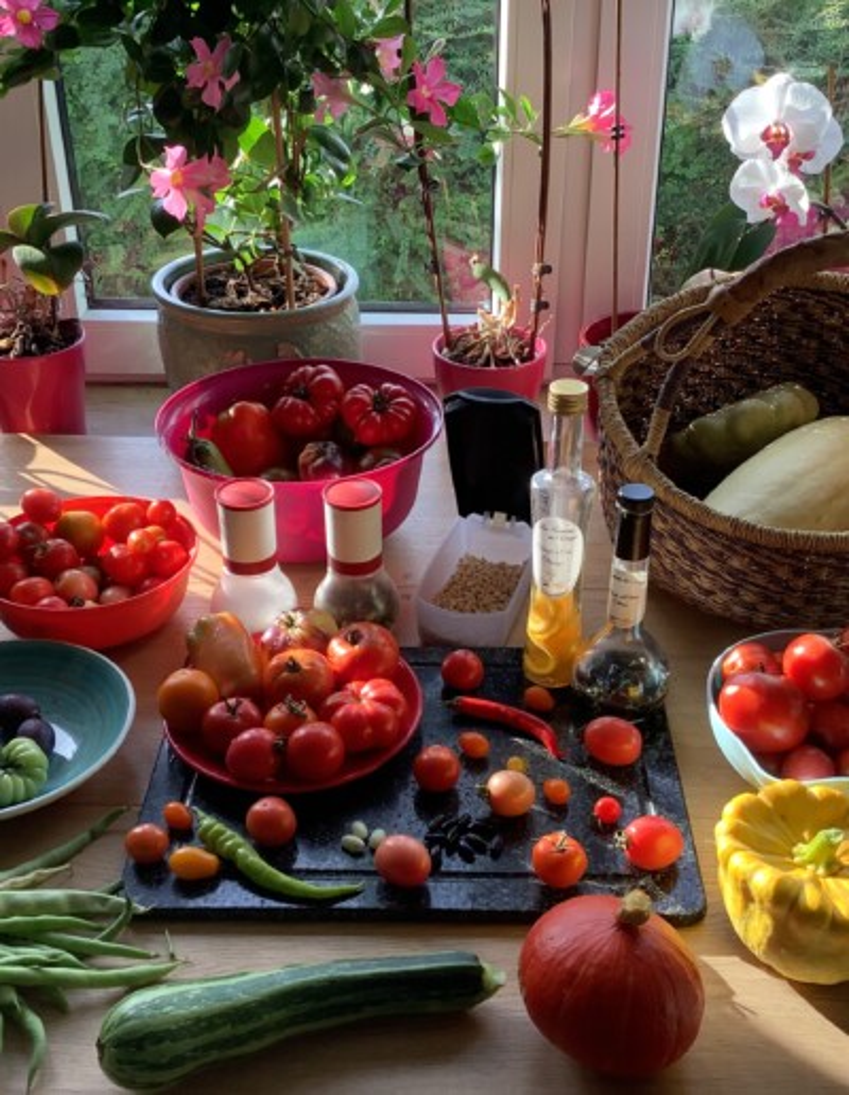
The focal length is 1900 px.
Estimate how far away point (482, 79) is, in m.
2.046
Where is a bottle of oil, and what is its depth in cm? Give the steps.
Pixel: (559, 542)
Edge pixels: (548, 686), (569, 380)
Span in the image = sqrt((569 - 548)**2 + (686 - 380)**2) = 307 px
Actual span ~ 24.5 cm
Distance from the camera = focal length * actual span / span in the image = 1900 * 24.5 / 307 = 151.6 cm
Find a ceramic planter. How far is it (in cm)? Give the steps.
Pixel: (253, 332)
Edge pixels: (160, 334), (357, 317)
Span in the image = sqrt((357 - 160)**2 + (334 - 317)**2) = 198 px
Actual span ~ 19.4 cm
Distance from the camera = focal length * actual span / span in the image = 1900 * 19.4 / 198 = 186.2 cm
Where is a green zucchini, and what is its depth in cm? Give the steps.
Pixel: (276, 1011)
Edge pixels: (98, 1045), (501, 972)
Span in the image = sqrt((501 - 98)**2 + (1045 - 972)**2) = 410 px
Actual span ~ 27.0 cm
Distance from the camera = focal length * actual span / span in the image = 1900 * 27.0 / 410 = 125.1 cm
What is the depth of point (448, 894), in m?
1.356
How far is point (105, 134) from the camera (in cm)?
209.6
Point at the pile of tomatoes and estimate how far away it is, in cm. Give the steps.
Pixel: (296, 705)
Edge pixels: (172, 731), (393, 682)
Span in the image = sqrt((393 - 172)**2 + (731 - 682)**2) = 226 px
Actual span ~ 17.3 cm
Distance from the camera = focal length * actual span / span in the image = 1900 * 17.3 / 226 = 145.4 cm
